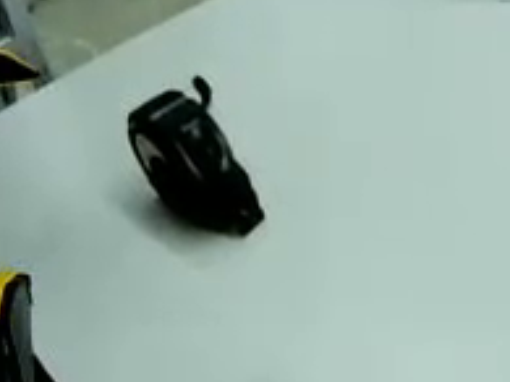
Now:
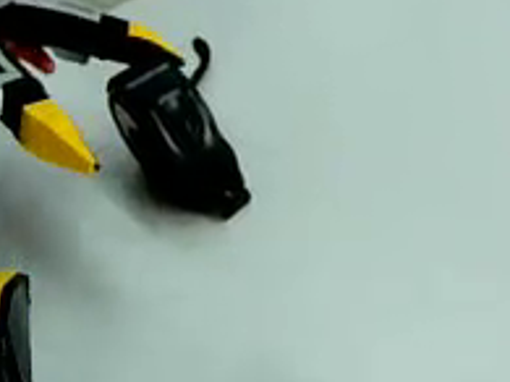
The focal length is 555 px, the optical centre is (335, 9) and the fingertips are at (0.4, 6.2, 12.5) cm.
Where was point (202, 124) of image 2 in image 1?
[220, 150]
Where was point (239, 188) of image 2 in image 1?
[254, 208]
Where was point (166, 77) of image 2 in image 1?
[184, 108]
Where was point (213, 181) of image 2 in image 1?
[229, 202]
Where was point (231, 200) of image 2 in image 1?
[247, 218]
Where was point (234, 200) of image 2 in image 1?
[249, 218]
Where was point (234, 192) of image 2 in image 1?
[249, 211]
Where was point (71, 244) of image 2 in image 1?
[93, 262]
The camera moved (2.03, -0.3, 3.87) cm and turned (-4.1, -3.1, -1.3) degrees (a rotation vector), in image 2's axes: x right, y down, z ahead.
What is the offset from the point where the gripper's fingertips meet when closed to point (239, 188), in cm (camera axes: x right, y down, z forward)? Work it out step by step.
Match in image 1: (254, 208)
Lens distortion: large, but it mostly cancels out here
Without the rotation = (254, 208) rotated by (4.1, 3.1, 1.3) degrees = (282, 162)
Disparity in x = 282 - 239 = 43 px
Pixels from centre = 282 - 335 = -53 px
Depth = (focal length * move right - pixels from centre * move ahead) / disparity = (555 * 2.03 - (-53) * 3.87) / 43 = (1126.65 - (-205.11)) / 43 = 1331.76 / 43 = 31.0 cm
Right of the camera ~ -5.6 cm
Down from the camera ~ 10.5 cm
From the fingertips = (right, down, depth) - fingertips = (-5.6, 10.5, 31.0) - (0.4, 6.2, 12.5) = (-6.0, 4.3, 18.5) cm
Would closing now pinch that exact spot? no
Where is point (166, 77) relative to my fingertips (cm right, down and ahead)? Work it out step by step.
Match in image 1: (184, 108)
Lens distortion: small
Without the rotation = (184, 108) rotated by (4.1, 3.1, 1.3) degrees = (215, 63)
Disparity in x = 215 - 166 = 49 px
Pixels from centre = 215 - 335 = -120 px
Depth = (focal length * move right - pixels from centre * move ahead) / disparity = (555 * 2.03 - (-120) * 3.87) / 49 = (1126.65 - (-464.4)) / 49 = 1591.05 / 49 = 32.5 cm
Right of the camera ~ -10.3 cm
Down from the camera ~ 4.1 cm
From the fingertips = (right, down, depth) - fingertips = (-10.3, 4.1, 32.5) - (0.4, 6.2, 12.5) = (-10.7, -2.1, 20.0) cm
Would closing now pinch that exact spot? no
